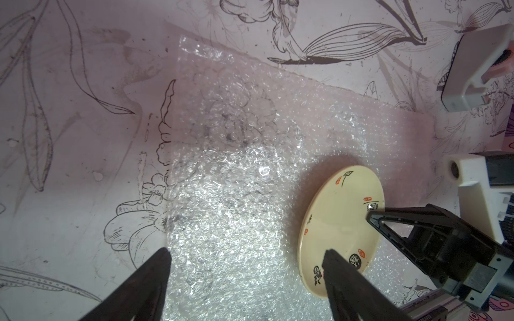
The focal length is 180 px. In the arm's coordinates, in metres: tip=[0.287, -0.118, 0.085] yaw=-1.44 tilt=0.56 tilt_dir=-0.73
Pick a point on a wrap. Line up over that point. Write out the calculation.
Wrap: at (236, 194)
Spot straight below the gripper: (214, 207)
Error right in the picture ≈ 0.021 m
Error up in the picture ≈ 0.009 m
Picture right, in the arm's axes = (cos(yaw), sin(yaw)) = (cos(-1.44), sin(-1.44)) = (0.130, -0.991)
Picture up, in the arm's axes = (-sin(yaw), cos(yaw)) = (0.991, 0.130)
Move = error right × picture right + error up × picture up = 0.021 × (0.130, -0.991) + 0.009 × (0.991, 0.130) = (0.012, -0.020) m
Goal = tip + move = (0.287, -0.118) + (0.012, -0.020) = (0.299, -0.138) m
Distance to move = √(0.012² + (-0.020)²) = 0.023 m
Lined up to begin with (within 0.02 m)? 0.023 ≥ 0.02, so no
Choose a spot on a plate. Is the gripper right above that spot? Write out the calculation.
Plate: at (339, 222)
Spot straight below the gripper: (214, 207)
Error right in the picture ≈ 0.161 m
Error up in the picture ≈ -0.043 m
Picture right, in the arm's axes = (cos(yaw), sin(yaw)) = (cos(-1.44), sin(-1.44)) = (0.130, -0.991)
Picture up, in the arm's axes = (-sin(yaw), cos(yaw)) = (0.991, 0.130)
Move = error right × picture right + error up × picture up = 0.161 × (0.130, -0.991) + (-0.043) × (0.991, 0.130) = (-0.022, -0.165) m
Goal = tip + move = (0.287, -0.118) + (-0.022, -0.165) = (0.265, -0.283) m
Distance to move = √((-0.022)² + (-0.165)²) = 0.166 m
Lined up (within 0.02 m)? 0.166 ≥ 0.02, so no
